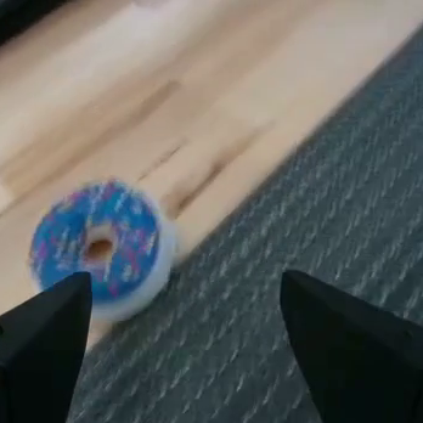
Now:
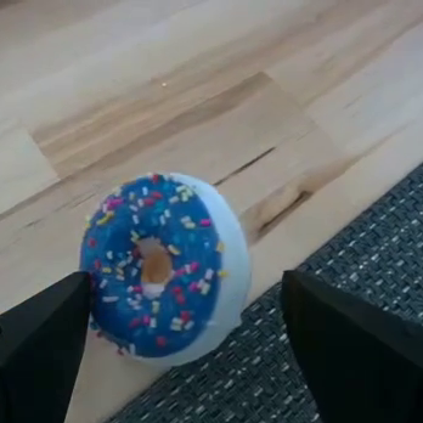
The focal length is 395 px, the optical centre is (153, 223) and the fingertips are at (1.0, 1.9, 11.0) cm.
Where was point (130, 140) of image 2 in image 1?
[69, 157]
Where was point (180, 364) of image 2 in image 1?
[126, 318]
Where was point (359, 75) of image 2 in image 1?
[258, 64]
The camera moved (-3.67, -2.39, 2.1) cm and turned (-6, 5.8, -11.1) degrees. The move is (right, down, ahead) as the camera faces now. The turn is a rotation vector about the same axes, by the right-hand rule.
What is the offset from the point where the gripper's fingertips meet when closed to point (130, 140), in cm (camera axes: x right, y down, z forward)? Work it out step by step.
Same point in image 1: (69, 157)
Lens distortion: small
Corrected for the turn = (69, 157) rotated by (6, -5.8, 11.1) degrees = (43, 92)
Parallax in x = 43 - 130 = -87 px
Pixels from centre = 43 - 153 = -110 px
Depth = (focal length × move right - pixels from centre × move ahead) / parallax = (395 × (-3.67) - (-110) × 2.1) / (-87) = (-1449.65 - (-231)) / (-87) = -1218.65 / (-87) = 14.0 cm
Right of the camera = (x - centre x) × depth / focal length = (130 - 153) × 14.0 / 395 = -0.8 cm
Down from the camera = (y - centre y) × depth / focal length = (140 - 223) × 14.0 / 395 = -2.9 cm
From the fingertips = (right, down, depth) - fingertips = (-0.8, -2.9, 14.0) - (1.0, 1.9, 11.0) = (-1.8, -4.8, 3.0) cm
Between the fingers? no
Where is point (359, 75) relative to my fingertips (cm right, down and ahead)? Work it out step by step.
Same point in image 1: (258, 64)
Lens distortion: small
Corrected for the turn = (258, 64) rotated by (6, -5.8, 11.1) degrees = (253, 39)
Parallax in x = 253 - 359 = -106 px
Pixels from centre = 253 - 153 = 100 px
Depth = (focal length × move right - pixels from centre × move ahead) / parallax = (395 × (-3.67) - 100 × 2.1) / (-106) = (-1449.65 - 210) / (-106) = -1659.65 / (-106) = 15.7 cm
Right of the camera = (x - centre x) × depth / focal length = (359 - 153) × 15.7 / 395 = 8.2 cm
Down from the camera = (y - centre y) × depth / focal length = (75 - 223) × 15.7 / 395 = -5.9 cm
From the fingertips = (right, down, depth) - fingertips = (8.2, -5.9, 15.7) - (1.0, 1.9, 11.0) = (7.2, -7.8, 4.7) cm
Between the fingers? no
